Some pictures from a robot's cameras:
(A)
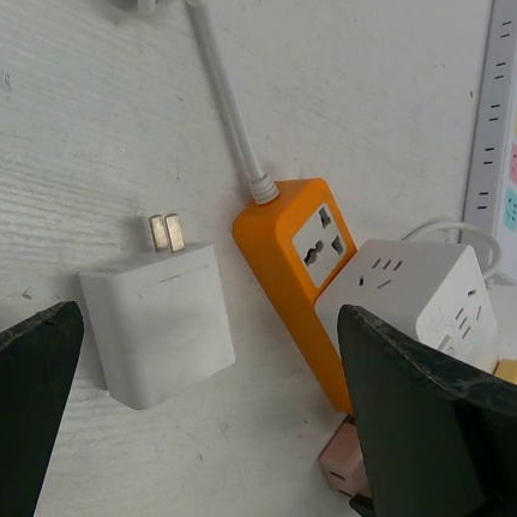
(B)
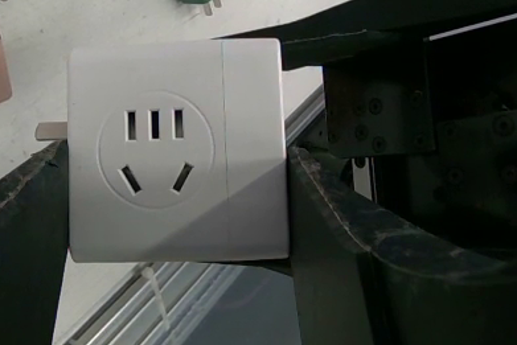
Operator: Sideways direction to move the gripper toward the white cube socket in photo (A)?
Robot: right
